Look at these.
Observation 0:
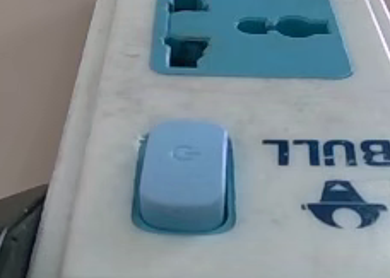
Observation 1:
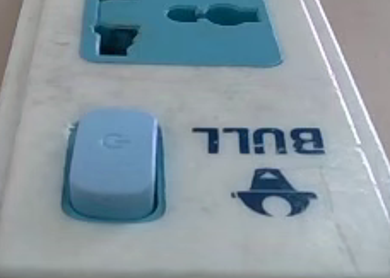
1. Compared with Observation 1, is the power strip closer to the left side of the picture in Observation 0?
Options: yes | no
no
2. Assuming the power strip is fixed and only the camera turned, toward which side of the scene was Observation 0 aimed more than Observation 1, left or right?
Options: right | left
left
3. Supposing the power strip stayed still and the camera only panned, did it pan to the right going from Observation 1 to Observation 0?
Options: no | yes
no
